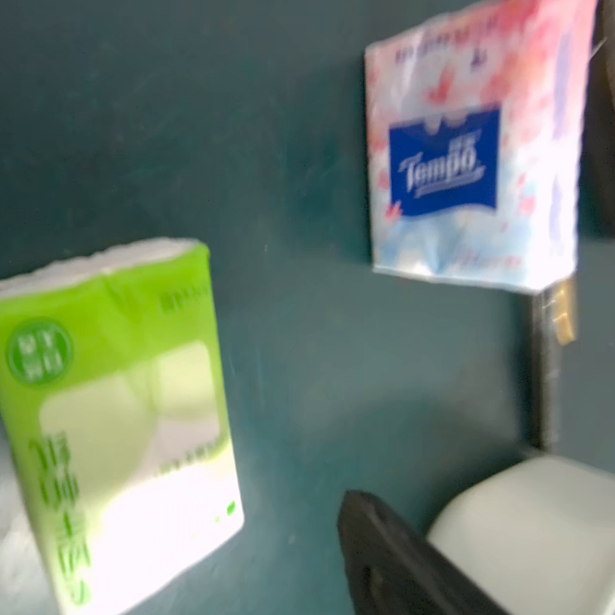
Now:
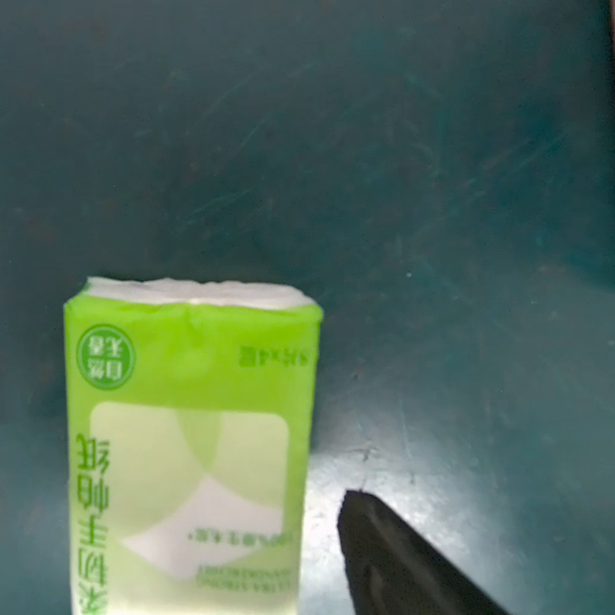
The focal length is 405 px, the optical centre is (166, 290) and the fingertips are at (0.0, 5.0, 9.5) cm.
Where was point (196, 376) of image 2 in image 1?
[130, 335]
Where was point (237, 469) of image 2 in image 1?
[179, 399]
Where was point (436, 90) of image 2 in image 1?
[284, 113]
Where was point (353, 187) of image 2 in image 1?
[234, 175]
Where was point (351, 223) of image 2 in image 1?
[232, 204]
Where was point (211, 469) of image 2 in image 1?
[160, 410]
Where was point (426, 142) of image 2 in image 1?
[278, 149]
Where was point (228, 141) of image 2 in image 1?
[147, 121]
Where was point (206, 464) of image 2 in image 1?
[155, 408]
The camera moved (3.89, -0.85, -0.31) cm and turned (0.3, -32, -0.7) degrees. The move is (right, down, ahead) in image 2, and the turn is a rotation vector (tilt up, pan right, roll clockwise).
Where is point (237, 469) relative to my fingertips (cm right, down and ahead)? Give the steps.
In image 1: (179, 399)
Lens distortion: small
Corrected for the turn = (179, 399) rotated by (-0.3, 32, 0.7) degrees = (436, 425)
Parallax in x = 436 - 237 = 199 px
Pixels from centre = 436 - 166 = 270 px
Depth = (focal length * move right - pixels from centre * move ahead) / parallax = (405 * 3.89 - 270 * (-0.31)) / 199 = (1575.45 - (-83.7)) / 199 = 1659.15 / 199 = 8.3 cm
Right of the camera ≈ 1.5 cm
Down from the camera ≈ 3.5 cm
From the fingertips = (right, down, depth) - fingertips = (1.5, 3.5, 8.3) - (0.0, 5.0, 9.5) = (1.5, -1.5, -1.2) cm
Between the fingers? no
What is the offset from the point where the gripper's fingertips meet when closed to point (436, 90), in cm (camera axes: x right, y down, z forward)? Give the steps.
In image 1: (284, 113)
Lens distortion: small
Corrected for the turn = (284, 113) rotated by (-0.3, 32, 0.7) degrees = (622, 42)
Parallax in x = 622 - 436 = 186 px
Pixels from centre = 622 - 166 = 456 px
Depth = (focal length * move right - pixels from centre * move ahead) / parallax = (405 * 3.89 - 456 * (-0.31)) / 186 = (1575.45 - (-141.36)) / 186 = 1716.81 / 186 = 9.2 cm
Right of the camera ≈ 6.2 cm
Down from the camera ≈ -4.3 cm
From the fingertips = (right, down, depth) - fingertips = (6.2, -4.3, 9.2) - (0.0, 5.0, 9.5) = (6.2, -9.3, -0.3) cm
Between the fingers? no
